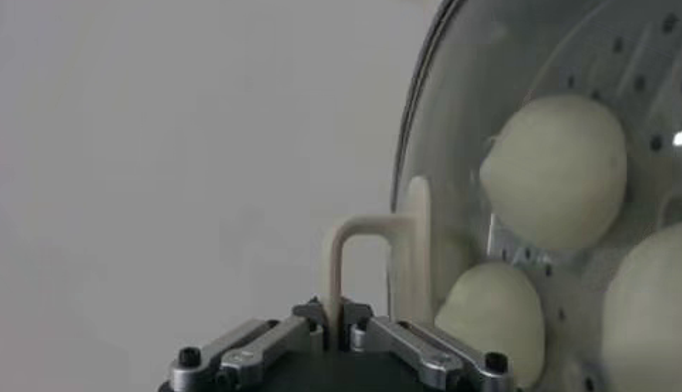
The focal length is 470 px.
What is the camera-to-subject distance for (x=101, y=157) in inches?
18.71

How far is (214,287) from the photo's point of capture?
0.485m

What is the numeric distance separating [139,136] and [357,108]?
0.236 m

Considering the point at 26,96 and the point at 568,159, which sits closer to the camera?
the point at 568,159

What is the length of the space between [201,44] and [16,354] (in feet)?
1.231

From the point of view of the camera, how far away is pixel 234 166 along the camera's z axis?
49.3 cm

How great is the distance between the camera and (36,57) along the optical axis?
472 mm

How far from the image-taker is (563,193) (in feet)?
0.672

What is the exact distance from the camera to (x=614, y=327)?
147 millimetres

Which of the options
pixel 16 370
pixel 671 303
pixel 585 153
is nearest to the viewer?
pixel 671 303

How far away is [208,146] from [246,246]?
0.115m

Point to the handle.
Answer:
(334, 262)

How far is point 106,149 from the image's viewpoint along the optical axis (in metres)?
0.476

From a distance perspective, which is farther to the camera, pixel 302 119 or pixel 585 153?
pixel 302 119

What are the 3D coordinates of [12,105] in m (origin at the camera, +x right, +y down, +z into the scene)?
(-0.348, -0.096, 0.466)

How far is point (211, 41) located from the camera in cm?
49.7

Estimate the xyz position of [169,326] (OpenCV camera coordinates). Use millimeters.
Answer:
(-180, 136, 476)

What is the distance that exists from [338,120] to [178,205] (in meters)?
0.194
